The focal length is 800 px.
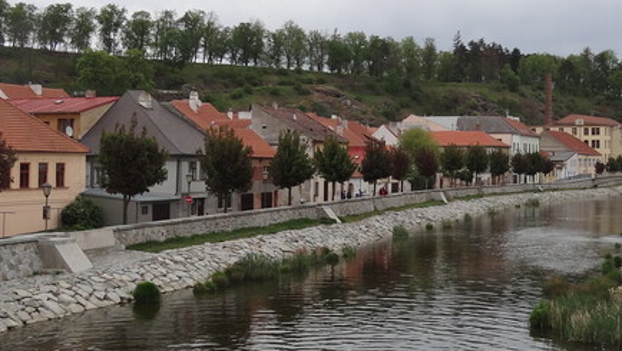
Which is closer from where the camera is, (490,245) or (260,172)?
(490,245)

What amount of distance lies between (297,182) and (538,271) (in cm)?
2049

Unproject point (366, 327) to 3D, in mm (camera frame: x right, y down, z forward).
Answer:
(1806, 4861, 26075)

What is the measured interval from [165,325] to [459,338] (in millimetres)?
9309

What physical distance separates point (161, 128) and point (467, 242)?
838 inches

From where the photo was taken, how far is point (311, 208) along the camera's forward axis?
5372 cm

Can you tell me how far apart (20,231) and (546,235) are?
33786 mm

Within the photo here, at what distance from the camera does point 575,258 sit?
42.1 metres

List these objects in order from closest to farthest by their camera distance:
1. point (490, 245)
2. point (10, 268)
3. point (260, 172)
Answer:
1. point (10, 268)
2. point (490, 245)
3. point (260, 172)

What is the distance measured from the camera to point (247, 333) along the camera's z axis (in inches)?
1000

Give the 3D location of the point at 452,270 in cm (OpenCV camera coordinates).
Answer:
(693, 461, 3915)

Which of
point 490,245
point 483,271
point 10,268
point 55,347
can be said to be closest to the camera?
point 55,347

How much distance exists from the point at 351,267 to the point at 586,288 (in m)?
13.9

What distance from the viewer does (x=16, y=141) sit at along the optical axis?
135ft

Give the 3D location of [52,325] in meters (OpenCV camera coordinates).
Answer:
(-8.08, 4.69, 26.38)

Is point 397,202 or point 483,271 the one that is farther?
point 397,202

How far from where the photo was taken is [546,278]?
115 feet

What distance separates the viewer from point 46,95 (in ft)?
242

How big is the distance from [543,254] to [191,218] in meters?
19.5

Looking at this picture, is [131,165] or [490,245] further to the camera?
[490,245]

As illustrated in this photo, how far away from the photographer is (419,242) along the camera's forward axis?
51.9 m

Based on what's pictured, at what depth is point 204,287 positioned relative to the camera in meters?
33.0

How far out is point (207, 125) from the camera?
62.1 m
